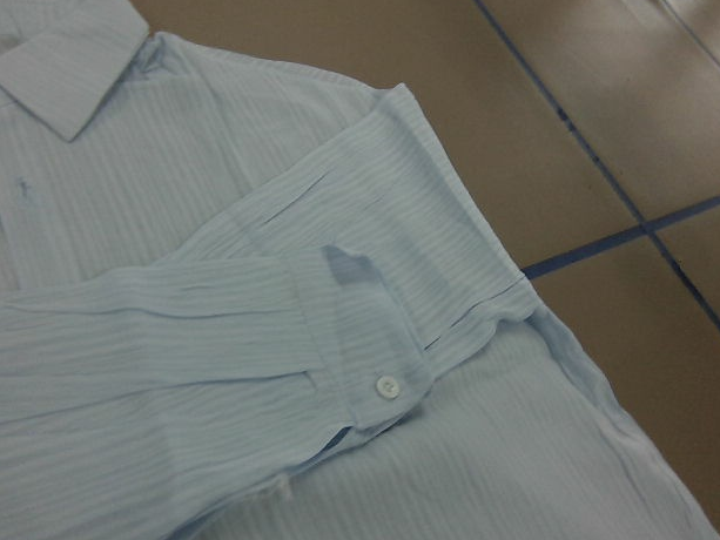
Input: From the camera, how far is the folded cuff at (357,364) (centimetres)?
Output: 29.0 centimeters.
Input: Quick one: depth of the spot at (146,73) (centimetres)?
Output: 34.3 centimeters.
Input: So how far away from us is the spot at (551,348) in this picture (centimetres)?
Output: 35.2 centimeters.
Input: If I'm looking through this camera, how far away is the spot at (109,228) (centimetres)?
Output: 28.2 centimeters.
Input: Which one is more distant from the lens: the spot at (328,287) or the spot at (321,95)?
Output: The spot at (321,95).
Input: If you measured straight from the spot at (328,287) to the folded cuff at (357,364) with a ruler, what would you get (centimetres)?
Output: 4.9 centimeters.
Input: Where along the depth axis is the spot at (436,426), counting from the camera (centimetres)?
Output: 29.3 centimeters.
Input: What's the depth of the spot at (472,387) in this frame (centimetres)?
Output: 31.6 centimeters.
